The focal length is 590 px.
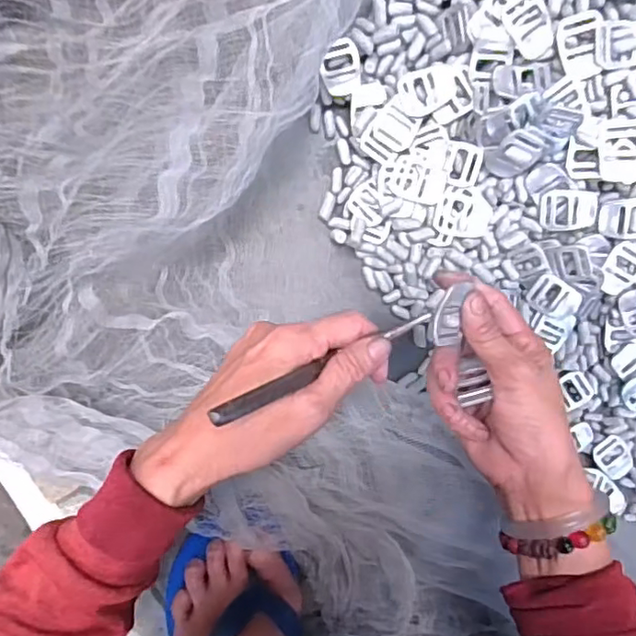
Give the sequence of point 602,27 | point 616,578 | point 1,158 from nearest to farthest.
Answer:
point 616,578
point 602,27
point 1,158

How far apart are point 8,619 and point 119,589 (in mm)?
48

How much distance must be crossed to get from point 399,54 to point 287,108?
117mm

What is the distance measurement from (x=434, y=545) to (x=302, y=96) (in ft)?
1.059

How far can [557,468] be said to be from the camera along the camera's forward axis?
0.316 meters

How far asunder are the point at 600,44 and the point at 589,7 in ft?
0.097

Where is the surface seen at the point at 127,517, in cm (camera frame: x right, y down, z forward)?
(-9.0, 9.6, 28.4)

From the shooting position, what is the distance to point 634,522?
0.486m

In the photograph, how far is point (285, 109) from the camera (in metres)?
0.386

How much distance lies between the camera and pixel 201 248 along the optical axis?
1.476 feet

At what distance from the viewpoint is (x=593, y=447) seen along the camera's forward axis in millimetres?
479

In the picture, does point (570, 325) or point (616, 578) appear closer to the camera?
point (616, 578)

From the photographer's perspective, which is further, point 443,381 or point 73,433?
point 73,433

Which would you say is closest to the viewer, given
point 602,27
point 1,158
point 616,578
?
point 616,578

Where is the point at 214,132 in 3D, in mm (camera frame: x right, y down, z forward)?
(-60, -110, 376)

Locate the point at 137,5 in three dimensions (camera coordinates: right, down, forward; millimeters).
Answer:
(-123, -215, 447)

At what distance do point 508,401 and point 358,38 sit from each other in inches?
11.04

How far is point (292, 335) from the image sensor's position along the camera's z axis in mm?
306

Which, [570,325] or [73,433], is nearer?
[73,433]

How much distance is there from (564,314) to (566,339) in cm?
2.6

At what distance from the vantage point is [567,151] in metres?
0.408

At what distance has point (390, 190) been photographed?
44.3cm

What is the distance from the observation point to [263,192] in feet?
1.506
